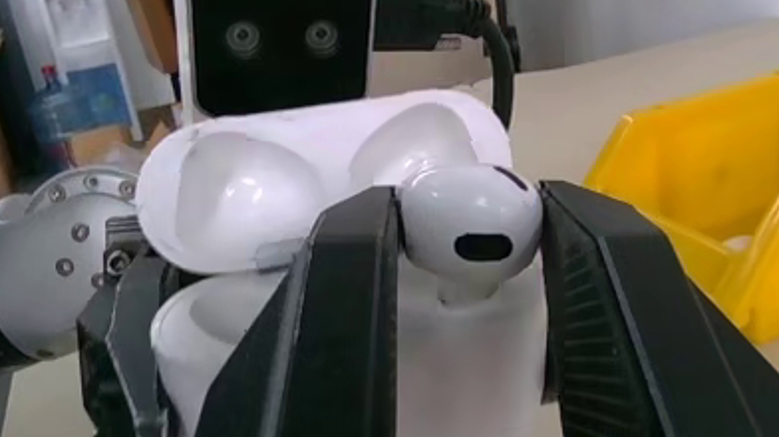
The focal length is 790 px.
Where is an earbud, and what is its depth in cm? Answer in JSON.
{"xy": [469, 217], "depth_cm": 9.4}
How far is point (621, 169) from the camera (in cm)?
39.1
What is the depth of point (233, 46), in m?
0.172
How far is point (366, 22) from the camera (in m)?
0.178
